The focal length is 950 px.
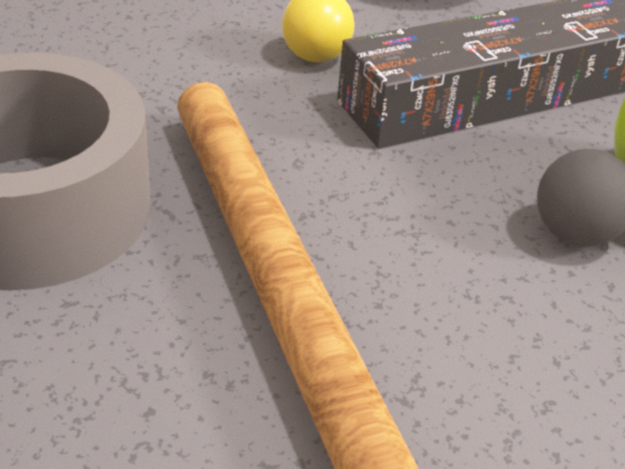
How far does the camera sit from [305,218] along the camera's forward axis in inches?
16.92

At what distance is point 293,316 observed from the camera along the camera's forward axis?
1.148ft

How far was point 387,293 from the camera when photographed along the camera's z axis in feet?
1.30

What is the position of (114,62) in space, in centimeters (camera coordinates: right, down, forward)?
(-10.8, -9.4, 52.1)

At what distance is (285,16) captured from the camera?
0.52 metres

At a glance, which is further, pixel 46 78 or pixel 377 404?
pixel 46 78

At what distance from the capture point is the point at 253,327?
0.38 meters

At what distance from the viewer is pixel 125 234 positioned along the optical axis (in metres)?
0.40

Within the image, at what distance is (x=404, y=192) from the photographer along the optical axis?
44.9 centimetres

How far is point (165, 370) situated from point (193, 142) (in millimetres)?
128

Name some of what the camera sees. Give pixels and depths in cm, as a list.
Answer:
- ball (587,197): 39.8 cm
- box (502,64): 47.4 cm

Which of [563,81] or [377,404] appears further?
[563,81]

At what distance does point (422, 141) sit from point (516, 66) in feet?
0.20

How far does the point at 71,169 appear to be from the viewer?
368 millimetres

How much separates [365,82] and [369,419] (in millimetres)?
205

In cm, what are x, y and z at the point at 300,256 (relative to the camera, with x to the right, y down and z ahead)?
(-0.5, 0.9, 37.4)

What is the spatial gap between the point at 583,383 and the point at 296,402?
4.37 inches
